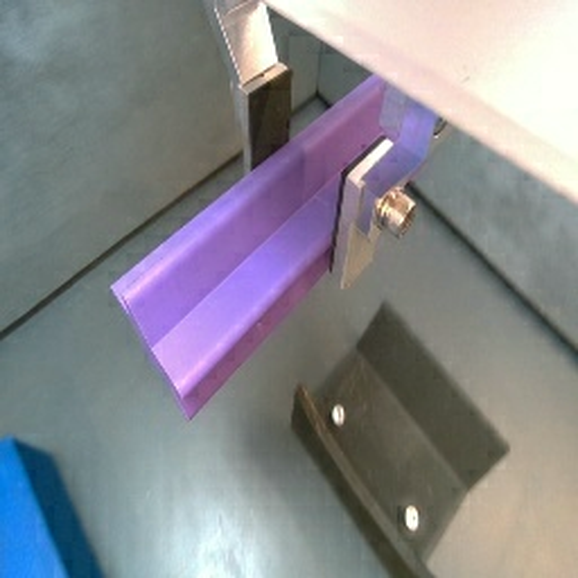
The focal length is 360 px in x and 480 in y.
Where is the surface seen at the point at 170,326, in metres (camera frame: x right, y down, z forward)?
(-0.037, 0.009, 0.116)

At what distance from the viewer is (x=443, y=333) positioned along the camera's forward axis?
32.3 cm

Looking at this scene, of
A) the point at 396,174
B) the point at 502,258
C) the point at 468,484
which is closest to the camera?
the point at 396,174

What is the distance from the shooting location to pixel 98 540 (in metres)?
0.256

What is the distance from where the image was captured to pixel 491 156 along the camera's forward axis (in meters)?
0.337

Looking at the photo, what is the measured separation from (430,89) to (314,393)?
0.250m

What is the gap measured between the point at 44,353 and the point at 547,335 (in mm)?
455

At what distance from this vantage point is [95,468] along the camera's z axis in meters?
0.274

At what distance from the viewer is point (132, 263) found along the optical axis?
0.344 metres

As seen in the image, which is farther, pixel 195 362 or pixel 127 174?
pixel 127 174

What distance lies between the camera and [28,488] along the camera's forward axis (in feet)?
0.730

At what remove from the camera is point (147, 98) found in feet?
1.103

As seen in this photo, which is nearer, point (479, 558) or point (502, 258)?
point (479, 558)

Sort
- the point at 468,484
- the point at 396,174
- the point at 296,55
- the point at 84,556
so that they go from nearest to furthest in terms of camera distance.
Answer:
1. the point at 396,174
2. the point at 84,556
3. the point at 468,484
4. the point at 296,55

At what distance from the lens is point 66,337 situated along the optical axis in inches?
12.37

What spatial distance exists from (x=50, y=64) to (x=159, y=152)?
0.327 ft

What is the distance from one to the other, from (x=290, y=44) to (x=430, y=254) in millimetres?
235

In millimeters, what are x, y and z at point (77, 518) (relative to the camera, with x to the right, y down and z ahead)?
(-152, 127, 261)

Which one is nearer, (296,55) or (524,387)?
(524,387)

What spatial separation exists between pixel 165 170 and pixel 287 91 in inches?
9.52

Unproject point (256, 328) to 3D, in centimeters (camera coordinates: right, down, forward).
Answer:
(-0.9, 1.0, 12.2)

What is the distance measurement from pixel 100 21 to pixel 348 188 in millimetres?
309

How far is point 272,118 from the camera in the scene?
14.6 cm
